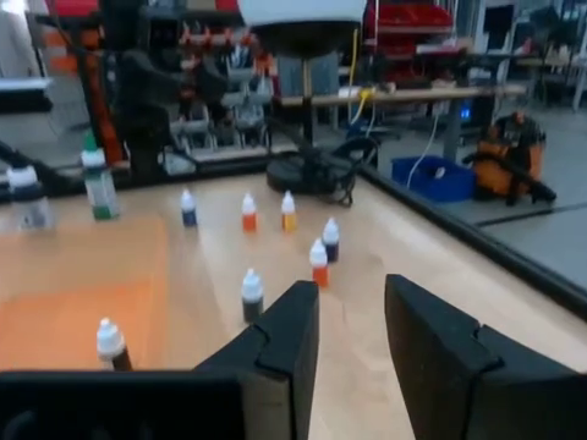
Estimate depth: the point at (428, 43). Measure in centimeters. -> Approximately 349.4 centimeters
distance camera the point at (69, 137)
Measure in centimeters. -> Approximately 265.5 centimeters
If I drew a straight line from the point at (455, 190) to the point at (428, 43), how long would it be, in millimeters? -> Approximately 1646 millimeters
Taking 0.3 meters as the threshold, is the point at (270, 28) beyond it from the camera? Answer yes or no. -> Yes
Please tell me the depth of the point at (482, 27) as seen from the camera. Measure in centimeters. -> Approximately 352.8 centimeters
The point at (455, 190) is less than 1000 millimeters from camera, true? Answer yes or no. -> No
